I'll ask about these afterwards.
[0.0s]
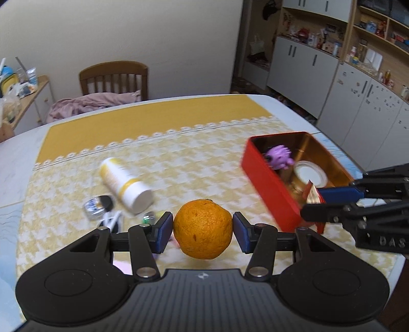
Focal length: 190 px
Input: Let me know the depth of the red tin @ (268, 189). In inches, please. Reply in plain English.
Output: Depth: 11.6 inches.
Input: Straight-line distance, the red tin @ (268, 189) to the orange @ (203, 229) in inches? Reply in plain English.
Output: Somewhere around 7.5 inches.
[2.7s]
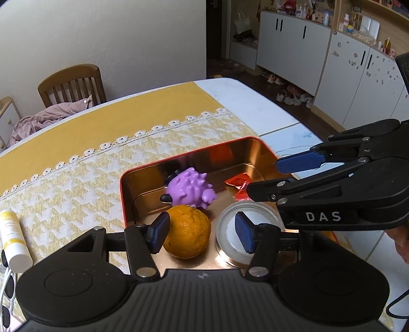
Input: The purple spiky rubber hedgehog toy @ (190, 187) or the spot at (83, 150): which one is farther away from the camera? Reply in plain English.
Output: The spot at (83, 150) is the farther one.
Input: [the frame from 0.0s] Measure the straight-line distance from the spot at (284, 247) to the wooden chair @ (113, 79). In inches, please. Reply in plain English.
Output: ~46.1 inches
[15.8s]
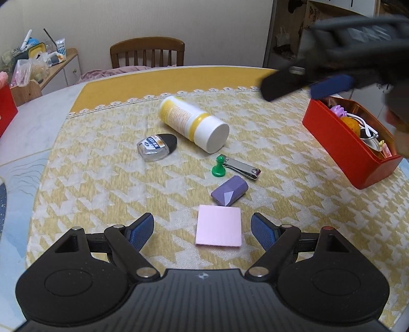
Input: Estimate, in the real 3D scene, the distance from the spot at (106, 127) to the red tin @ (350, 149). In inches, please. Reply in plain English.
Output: Just about 15.2 inches.
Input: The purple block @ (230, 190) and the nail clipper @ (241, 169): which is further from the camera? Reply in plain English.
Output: The farther one is the nail clipper.
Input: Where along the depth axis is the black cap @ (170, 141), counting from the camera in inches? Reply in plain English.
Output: 9.7 inches.
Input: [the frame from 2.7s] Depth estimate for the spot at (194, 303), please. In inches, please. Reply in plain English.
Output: 1.7 inches.
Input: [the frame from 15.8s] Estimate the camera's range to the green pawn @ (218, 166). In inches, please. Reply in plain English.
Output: Maybe 8.7 inches.
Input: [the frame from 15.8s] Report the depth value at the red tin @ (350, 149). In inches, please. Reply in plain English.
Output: Maybe 8.8 inches.
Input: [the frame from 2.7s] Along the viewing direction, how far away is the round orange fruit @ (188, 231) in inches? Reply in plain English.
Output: About 6.4 inches.
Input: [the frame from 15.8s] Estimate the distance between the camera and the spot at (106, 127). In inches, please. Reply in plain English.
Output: About 11.1 inches.
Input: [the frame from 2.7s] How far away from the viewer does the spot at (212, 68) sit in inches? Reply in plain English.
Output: 92.1 inches or so.
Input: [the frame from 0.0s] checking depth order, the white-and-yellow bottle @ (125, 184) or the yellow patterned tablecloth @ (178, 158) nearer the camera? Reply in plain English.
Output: The white-and-yellow bottle, I think.
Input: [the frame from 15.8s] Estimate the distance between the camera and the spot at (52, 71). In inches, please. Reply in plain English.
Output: 20.5 inches from the camera.
